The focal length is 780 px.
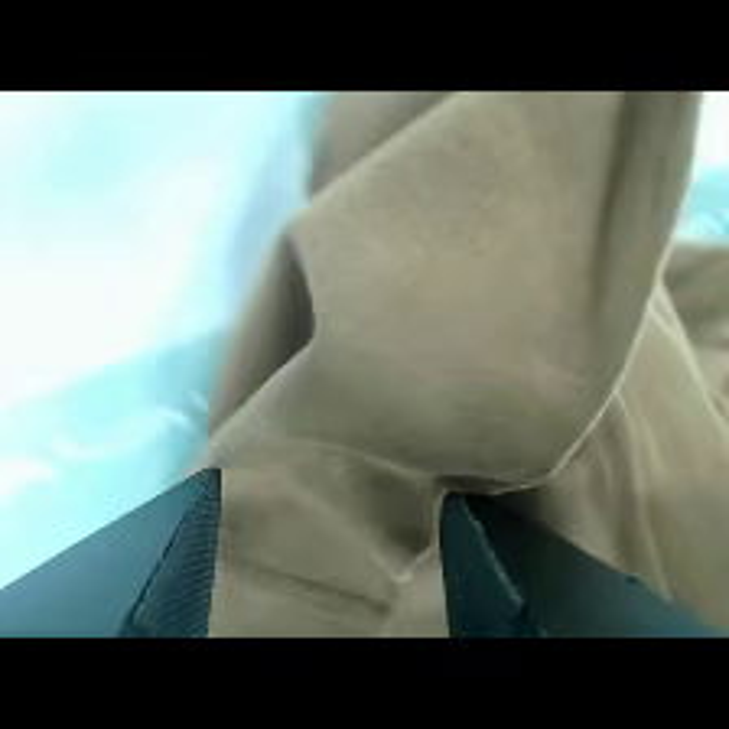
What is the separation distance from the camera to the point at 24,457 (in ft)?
0.60

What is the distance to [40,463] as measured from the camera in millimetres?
186

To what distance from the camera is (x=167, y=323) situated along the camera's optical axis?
0.631 ft

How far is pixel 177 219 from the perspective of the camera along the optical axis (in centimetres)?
18.6

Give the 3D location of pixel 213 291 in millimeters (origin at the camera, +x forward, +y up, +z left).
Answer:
(196, 22, 32)

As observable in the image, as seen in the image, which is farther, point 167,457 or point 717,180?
point 717,180

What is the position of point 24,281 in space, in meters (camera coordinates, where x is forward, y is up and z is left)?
(0.173, 0.021, 0.070)

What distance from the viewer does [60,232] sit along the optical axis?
0.569 feet

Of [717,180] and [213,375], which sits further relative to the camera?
[717,180]

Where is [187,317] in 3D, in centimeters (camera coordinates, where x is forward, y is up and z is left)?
(19.4, 1.5, 3.8)

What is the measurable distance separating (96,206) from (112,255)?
1.2 cm

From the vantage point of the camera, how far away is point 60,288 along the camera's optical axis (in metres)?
0.18

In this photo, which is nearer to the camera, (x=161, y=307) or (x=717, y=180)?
(x=161, y=307)

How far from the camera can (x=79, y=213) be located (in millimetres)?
174

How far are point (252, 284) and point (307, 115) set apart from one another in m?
0.04

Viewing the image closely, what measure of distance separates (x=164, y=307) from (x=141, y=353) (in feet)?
0.04

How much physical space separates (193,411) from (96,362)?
29mm

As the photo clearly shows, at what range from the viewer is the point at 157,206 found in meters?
0.18

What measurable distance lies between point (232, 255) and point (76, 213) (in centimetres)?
3.9

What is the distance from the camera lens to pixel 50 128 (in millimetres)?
166

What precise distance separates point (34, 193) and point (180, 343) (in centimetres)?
4.9
